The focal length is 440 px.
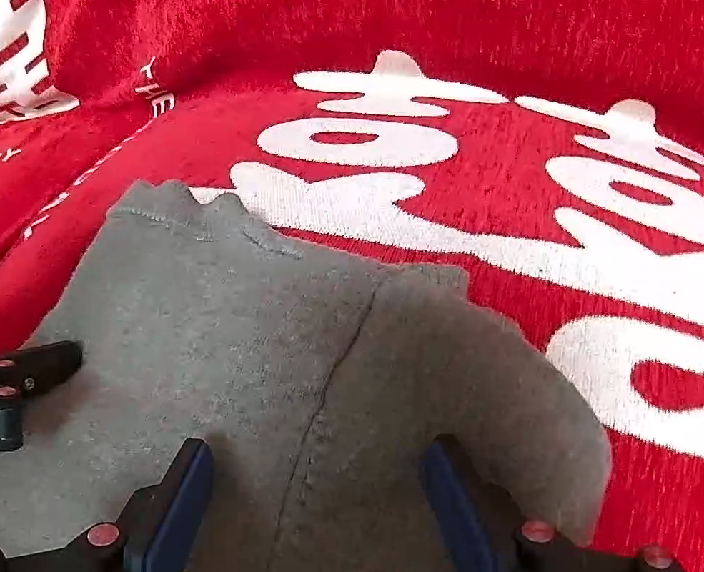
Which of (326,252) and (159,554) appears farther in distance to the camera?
(326,252)

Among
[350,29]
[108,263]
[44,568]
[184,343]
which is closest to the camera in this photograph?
[44,568]

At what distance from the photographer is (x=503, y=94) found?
0.310 m

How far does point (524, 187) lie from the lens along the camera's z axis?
0.229 meters

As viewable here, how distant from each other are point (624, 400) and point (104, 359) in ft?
0.650

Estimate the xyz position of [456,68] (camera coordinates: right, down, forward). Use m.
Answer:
(0.081, -0.168, 0.304)

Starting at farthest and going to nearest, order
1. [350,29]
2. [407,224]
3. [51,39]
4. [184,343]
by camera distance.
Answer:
[51,39], [350,29], [407,224], [184,343]

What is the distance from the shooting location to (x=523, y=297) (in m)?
0.176

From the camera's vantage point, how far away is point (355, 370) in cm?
12.2

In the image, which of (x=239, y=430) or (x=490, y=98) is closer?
(x=239, y=430)

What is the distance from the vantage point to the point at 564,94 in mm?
285

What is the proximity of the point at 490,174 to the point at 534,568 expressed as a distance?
0.706 ft

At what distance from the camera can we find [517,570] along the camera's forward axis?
0.064 metres

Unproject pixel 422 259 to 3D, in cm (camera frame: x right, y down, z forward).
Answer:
(3.2, -1.2, 19.6)

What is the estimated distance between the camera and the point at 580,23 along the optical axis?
0.228 metres

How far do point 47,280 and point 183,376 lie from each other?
0.171 metres

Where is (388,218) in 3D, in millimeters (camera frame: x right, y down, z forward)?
(18, -34, 219)

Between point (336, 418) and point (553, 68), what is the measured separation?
0.955 ft

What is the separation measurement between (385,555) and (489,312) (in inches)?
2.97

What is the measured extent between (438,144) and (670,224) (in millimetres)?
151

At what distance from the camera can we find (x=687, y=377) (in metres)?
0.142

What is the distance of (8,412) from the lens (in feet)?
0.319

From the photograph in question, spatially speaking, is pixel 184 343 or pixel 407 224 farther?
pixel 407 224
